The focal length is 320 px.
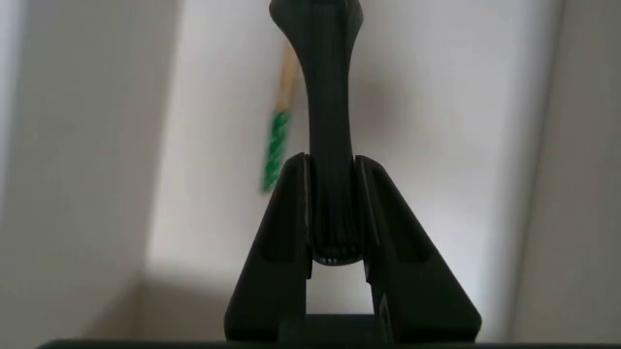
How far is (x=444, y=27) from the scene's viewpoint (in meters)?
0.280

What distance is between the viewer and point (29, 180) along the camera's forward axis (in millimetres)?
185

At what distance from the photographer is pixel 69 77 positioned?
0.653ft

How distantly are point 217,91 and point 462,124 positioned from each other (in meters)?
0.224

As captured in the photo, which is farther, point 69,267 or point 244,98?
point 244,98

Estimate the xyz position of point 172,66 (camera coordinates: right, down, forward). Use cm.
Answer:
(-12.5, -10.0, 29.2)

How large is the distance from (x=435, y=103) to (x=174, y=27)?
0.805 ft

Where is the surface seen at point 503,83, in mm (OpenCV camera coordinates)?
(171, -80, 275)

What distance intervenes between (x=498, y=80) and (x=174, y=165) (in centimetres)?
30.4

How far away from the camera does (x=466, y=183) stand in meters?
0.278

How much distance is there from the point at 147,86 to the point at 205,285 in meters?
0.190

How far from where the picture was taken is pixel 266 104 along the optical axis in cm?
29.4

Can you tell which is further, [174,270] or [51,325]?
[174,270]

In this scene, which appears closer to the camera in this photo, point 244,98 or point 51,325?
point 51,325

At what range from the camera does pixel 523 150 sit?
268mm

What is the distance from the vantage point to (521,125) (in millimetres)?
271

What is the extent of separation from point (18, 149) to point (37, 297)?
97 millimetres

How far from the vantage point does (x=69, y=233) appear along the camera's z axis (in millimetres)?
218

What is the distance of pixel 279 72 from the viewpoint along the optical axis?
0.935ft

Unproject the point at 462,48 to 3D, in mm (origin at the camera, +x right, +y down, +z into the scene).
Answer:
(137, -112, 280)

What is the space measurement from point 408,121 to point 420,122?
1.1 cm
